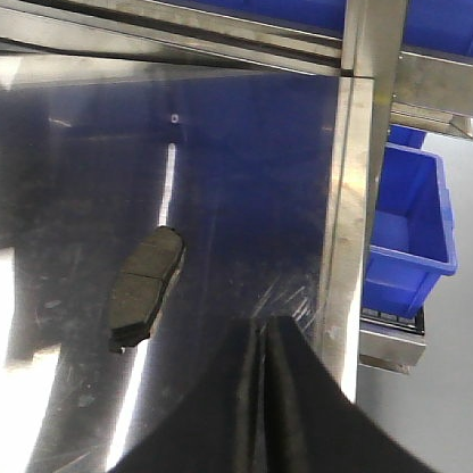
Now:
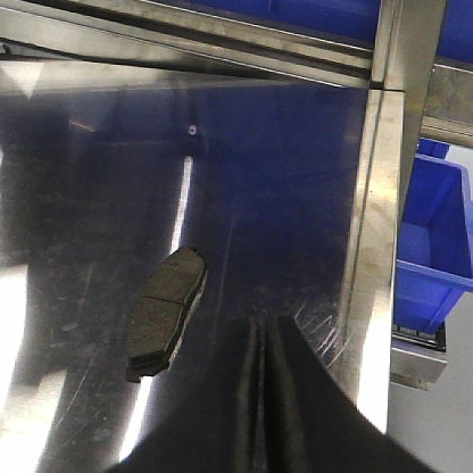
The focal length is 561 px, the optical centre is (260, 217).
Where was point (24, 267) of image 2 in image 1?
[10, 250]
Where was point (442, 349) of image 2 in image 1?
[421, 333]
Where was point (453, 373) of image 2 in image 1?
[432, 357]
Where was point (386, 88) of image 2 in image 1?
[355, 75]
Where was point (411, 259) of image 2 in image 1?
[389, 246]
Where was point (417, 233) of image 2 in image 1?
[396, 222]
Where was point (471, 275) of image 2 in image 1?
[446, 259]
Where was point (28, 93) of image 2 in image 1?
[7, 86]
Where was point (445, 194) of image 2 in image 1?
[420, 183]
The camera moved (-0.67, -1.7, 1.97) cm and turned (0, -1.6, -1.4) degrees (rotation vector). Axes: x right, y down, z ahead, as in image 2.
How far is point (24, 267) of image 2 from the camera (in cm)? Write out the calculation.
In image 1: (10, 250)
Lens distortion: small
Corrected for the turn = (10, 250) rotated by (0, 1.6, 1.4) degrees = (28, 244)
Shift in y = 244 - 267 = -23 px
Pixels from centre = 244 - 217 = 27 px
Depth = (focal length * move down - pixels from centre * move ahead) / shift = (561 * (-1.7) - 27 * 1.97) / (-23) = (-953.7 - 53.19) / (-23) = -1006.89 / (-23) = 43.8 cm
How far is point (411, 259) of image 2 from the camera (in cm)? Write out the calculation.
In image 1: (389, 246)
Lens distortion: small
Corrected for the turn = (389, 246) rotated by (0, 1.6, 1.4) degrees = (405, 250)
Shift in y = 250 - 259 = -9 px, too small to triangulate
Estimated depth ≈ 123.2 cm
